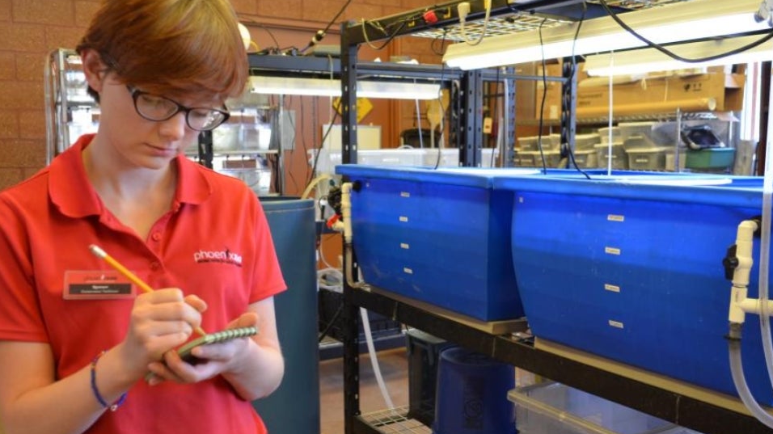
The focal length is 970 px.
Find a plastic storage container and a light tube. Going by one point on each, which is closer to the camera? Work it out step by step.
Plastic storage container: pixel (674, 271), depth ≈ 194.3 cm
Light tube: pixel (614, 35), depth ≈ 231.2 cm
Depths: 194.3 < 231.2
Answer: plastic storage container
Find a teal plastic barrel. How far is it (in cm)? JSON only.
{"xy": [296, 344], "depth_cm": 292.4}
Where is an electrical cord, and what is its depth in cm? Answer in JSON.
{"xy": [665, 48], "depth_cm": 228.0}
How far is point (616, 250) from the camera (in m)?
2.053
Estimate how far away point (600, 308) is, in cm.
210.1
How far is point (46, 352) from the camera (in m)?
1.554
